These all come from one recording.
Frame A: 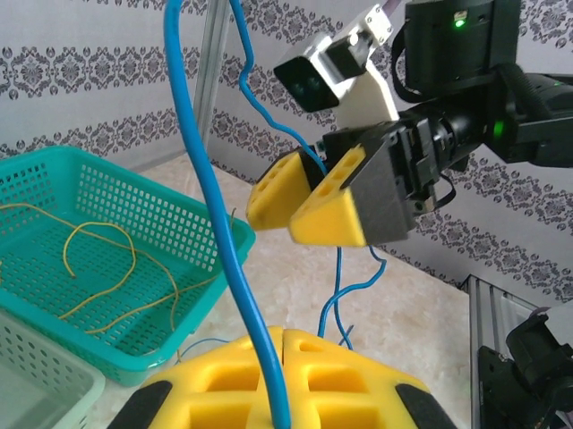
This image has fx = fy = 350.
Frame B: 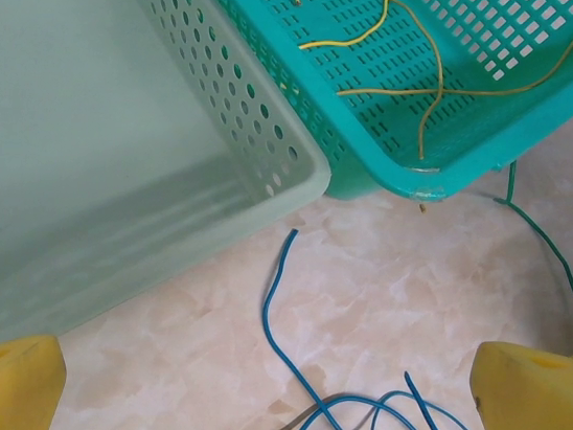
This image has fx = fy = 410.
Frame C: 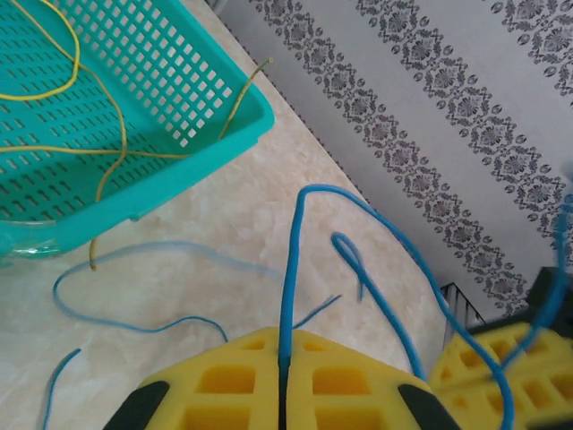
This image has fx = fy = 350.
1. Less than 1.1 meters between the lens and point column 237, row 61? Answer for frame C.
yep
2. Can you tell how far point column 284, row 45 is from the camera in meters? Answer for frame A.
0.738
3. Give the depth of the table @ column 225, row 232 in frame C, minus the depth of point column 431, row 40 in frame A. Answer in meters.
0.120
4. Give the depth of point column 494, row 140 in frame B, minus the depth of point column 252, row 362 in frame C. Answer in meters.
0.137
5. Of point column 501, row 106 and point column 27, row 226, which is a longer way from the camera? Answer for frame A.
point column 27, row 226
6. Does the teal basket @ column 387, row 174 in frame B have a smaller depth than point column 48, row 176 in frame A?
yep
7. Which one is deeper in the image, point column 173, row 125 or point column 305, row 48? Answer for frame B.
point column 305, row 48
